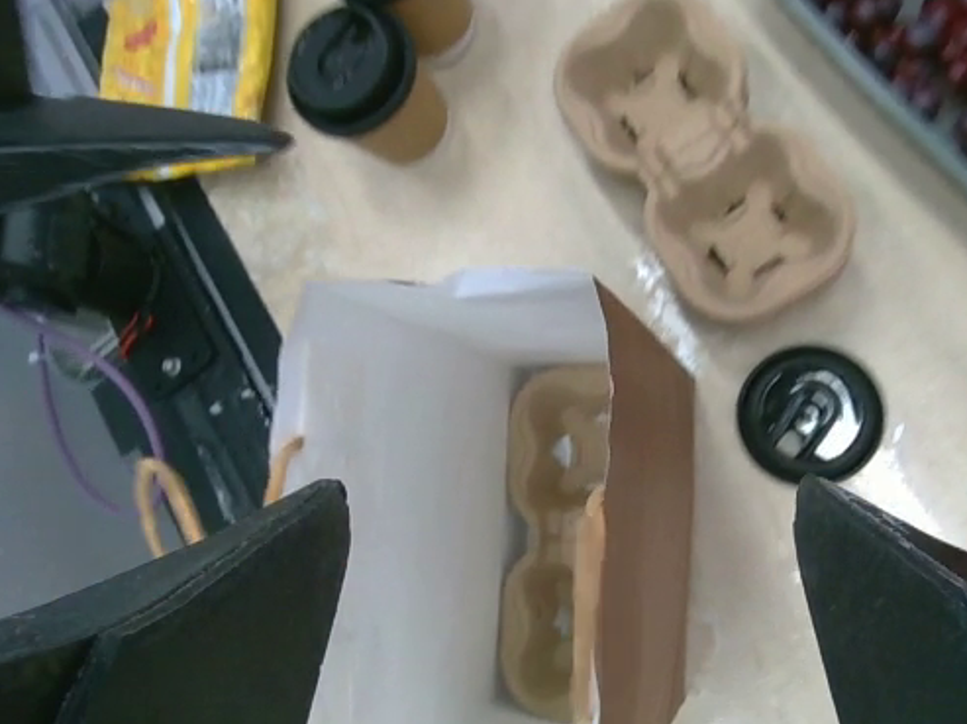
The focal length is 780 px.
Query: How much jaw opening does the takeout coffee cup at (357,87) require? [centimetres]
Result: 10.7 centimetres.
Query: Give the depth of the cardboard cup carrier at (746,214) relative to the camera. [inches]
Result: 18.7 inches.
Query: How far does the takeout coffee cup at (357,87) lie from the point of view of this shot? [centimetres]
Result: 47.3 centimetres.
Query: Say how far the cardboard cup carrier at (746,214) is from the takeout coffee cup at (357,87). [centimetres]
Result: 25.2 centimetres.
